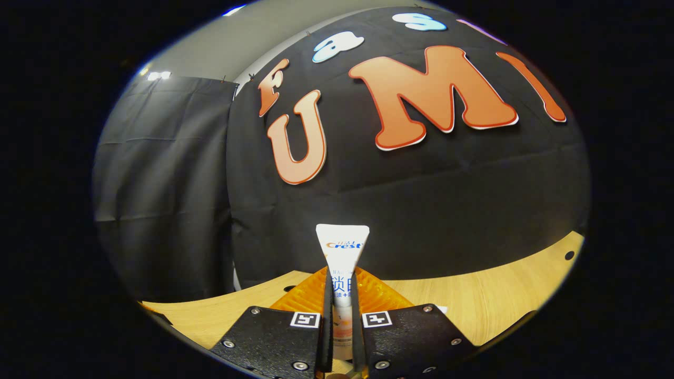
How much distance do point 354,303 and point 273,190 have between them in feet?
2.123

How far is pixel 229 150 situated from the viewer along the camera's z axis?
2.407 feet

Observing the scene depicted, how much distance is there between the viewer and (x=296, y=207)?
59.0 centimetres

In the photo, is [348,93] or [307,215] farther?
[307,215]

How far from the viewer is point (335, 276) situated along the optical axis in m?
0.121

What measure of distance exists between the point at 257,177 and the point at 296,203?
0.274 m

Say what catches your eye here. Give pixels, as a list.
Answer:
- bright light [158,76]

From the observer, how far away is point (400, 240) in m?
0.395

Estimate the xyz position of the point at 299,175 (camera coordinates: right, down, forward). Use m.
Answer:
(-0.134, -0.073, 0.555)

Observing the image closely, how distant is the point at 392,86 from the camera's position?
0.322 metres

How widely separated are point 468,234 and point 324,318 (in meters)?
0.384

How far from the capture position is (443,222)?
1.082ft

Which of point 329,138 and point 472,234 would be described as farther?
point 329,138

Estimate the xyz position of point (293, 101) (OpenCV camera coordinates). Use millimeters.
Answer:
(-173, -398, 537)

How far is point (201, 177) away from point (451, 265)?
3.419 ft

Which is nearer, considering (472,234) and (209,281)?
(472,234)

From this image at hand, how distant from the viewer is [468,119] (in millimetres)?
241

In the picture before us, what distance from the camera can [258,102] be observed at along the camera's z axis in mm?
703
